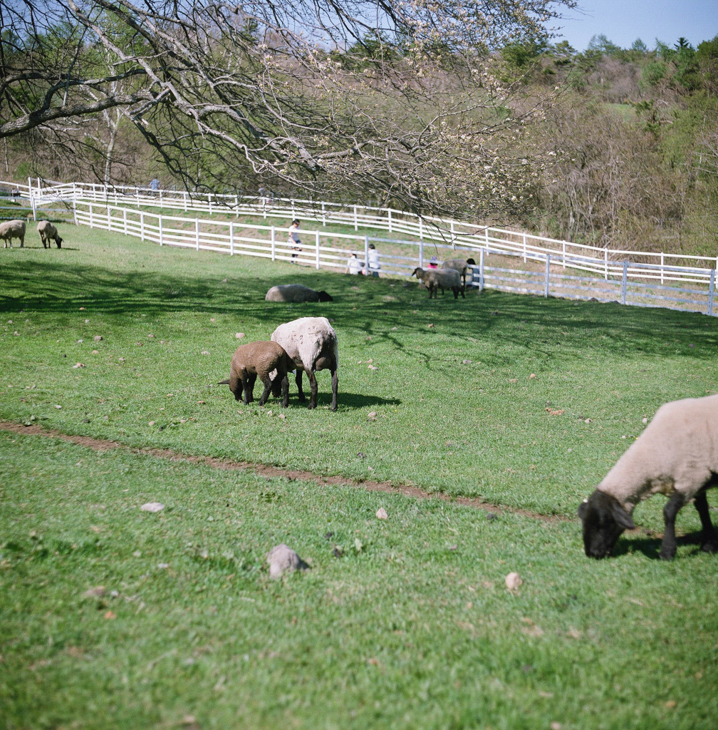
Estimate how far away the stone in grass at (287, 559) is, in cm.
448.4
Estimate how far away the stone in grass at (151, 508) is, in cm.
530.9
